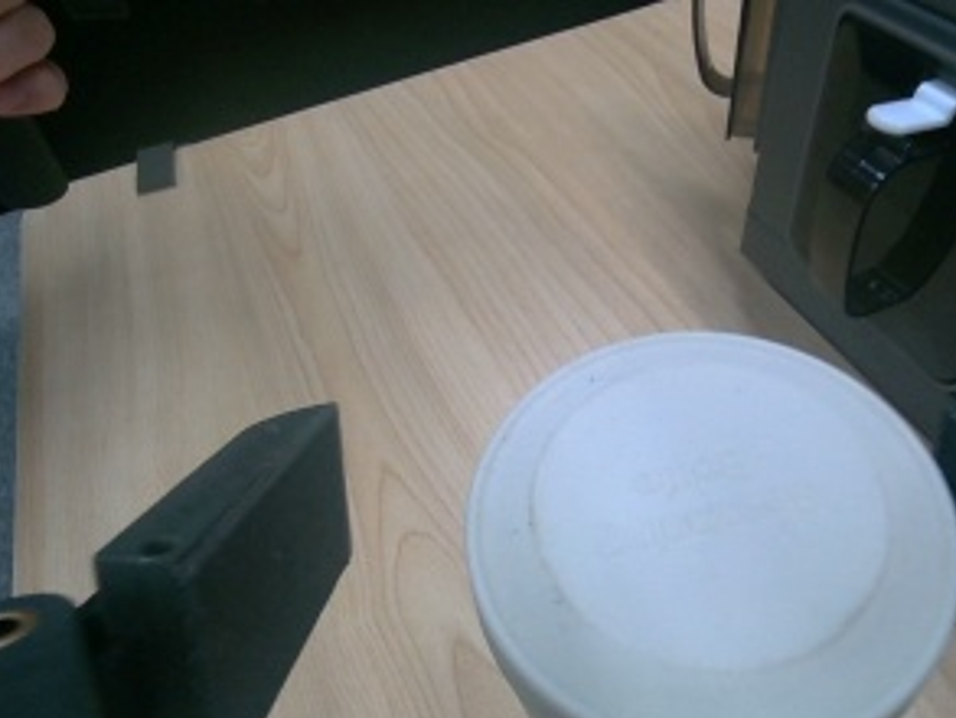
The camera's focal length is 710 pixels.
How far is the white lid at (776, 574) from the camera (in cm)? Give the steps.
True span: about 6.7 cm
Opposite edges: (484, 457), (944, 641)
Span in pixels = sqrt((944 - 484)^2 + (641 - 457)^2) = 495 px
Distance = focal length * true span / span in pixels = 710 * 6.7 / 495 = 9.6 cm
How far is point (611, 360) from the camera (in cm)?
12.2
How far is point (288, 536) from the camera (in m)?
0.078
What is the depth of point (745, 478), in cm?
10.6
